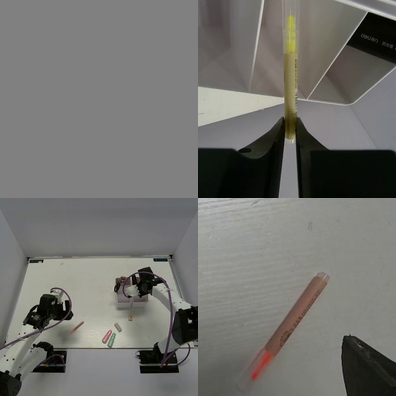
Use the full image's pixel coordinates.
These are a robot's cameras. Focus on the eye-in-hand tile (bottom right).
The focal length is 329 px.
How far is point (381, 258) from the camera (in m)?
0.294
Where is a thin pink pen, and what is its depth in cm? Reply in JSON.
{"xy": [289, 326], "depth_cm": 27.8}
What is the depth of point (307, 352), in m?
0.290
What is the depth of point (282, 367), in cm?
28.6
